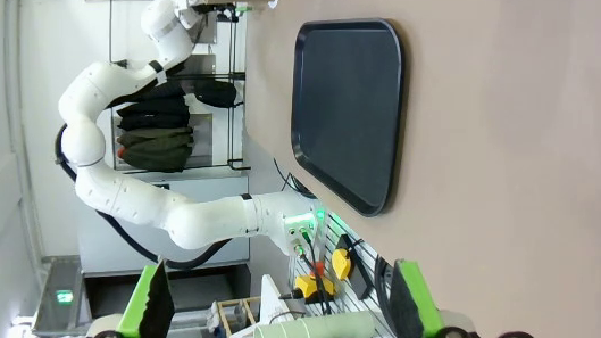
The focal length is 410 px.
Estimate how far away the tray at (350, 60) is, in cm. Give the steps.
True span ~ 26.4 cm
Edge pixels: (342, 198), (351, 21)
Span in pixels = sqrt((351 - 342)**2 + (198 - 21)**2) = 177 px
Distance = focal length * true span / span in pixels = 410 * 26.4 / 177 = 61.2 cm
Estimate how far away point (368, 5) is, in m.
0.530
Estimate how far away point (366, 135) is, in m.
0.562
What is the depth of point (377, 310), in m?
0.823
